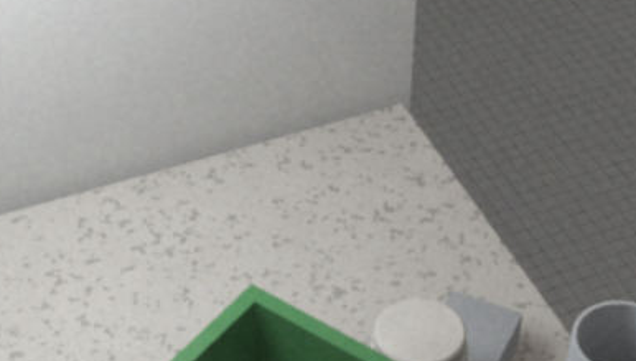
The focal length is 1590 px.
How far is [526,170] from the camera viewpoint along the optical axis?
8.775 ft

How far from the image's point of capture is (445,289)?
135.1 cm

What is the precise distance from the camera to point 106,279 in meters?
1.359

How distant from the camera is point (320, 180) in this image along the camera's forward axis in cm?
145.1

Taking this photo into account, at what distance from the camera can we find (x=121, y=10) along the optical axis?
52.63 inches

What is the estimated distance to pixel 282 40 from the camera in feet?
4.687

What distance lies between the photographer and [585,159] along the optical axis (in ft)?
8.846

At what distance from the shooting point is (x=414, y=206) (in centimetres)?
142.6
